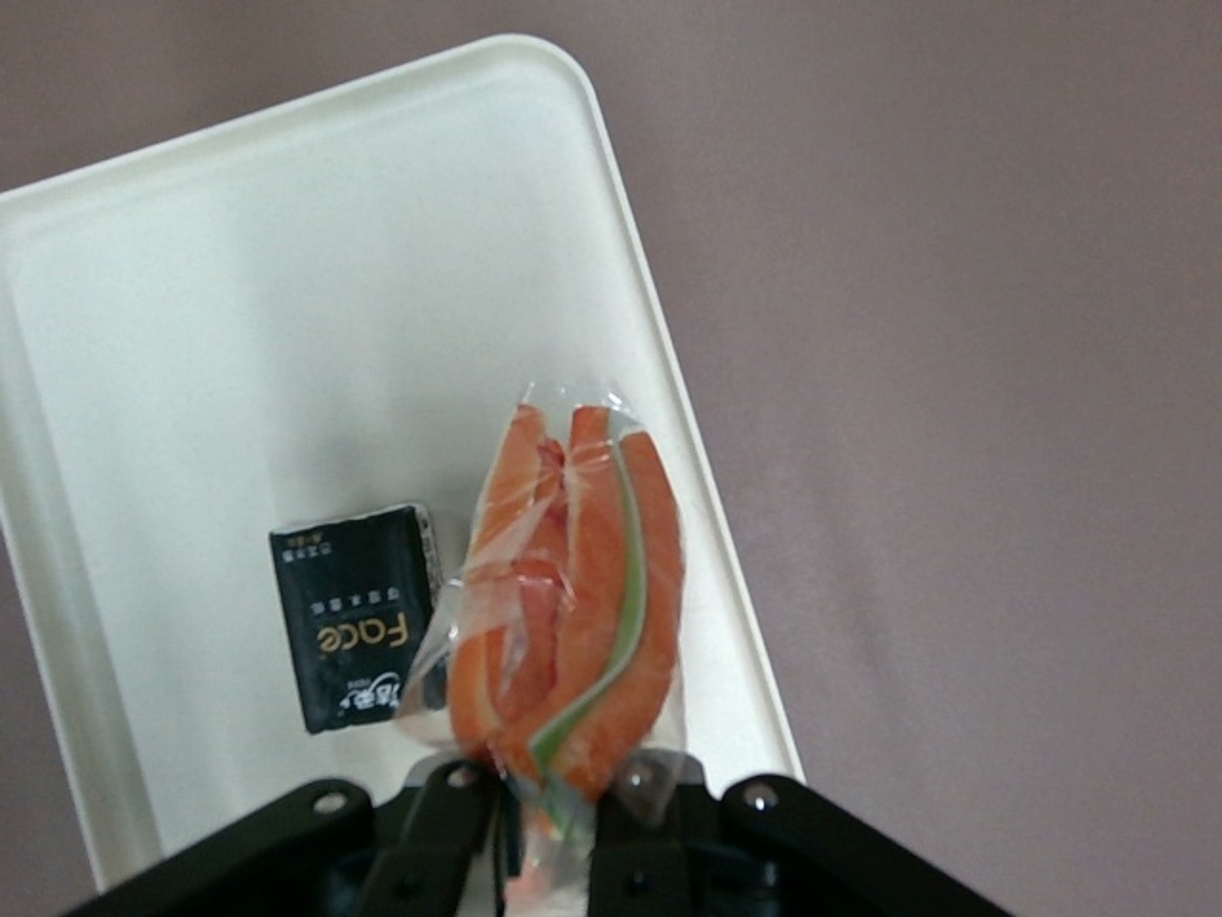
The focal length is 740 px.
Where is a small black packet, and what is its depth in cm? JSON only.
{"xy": [359, 616], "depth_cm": 25.7}
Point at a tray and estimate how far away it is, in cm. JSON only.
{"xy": [228, 344], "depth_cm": 29.0}
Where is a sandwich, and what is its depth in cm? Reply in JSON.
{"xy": [575, 591], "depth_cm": 13.0}
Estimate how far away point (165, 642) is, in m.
0.288
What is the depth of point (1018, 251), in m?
0.284
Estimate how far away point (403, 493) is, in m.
0.286
